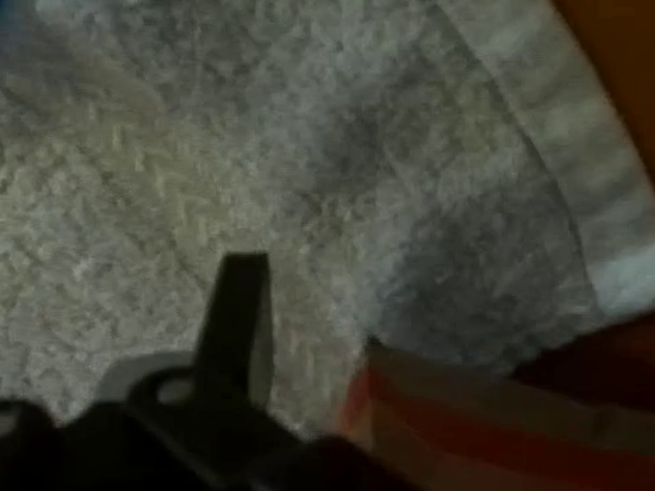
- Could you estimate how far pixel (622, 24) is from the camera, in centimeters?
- Pixel (622, 24) is at a depth of 16 centimeters.
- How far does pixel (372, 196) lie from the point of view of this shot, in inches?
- Pixel (372, 196) lies at roughly 7 inches from the camera.
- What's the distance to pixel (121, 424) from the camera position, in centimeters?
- From the viewpoint of this photo, pixel (121, 424) is 12 centimeters away.
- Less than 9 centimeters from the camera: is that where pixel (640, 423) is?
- No
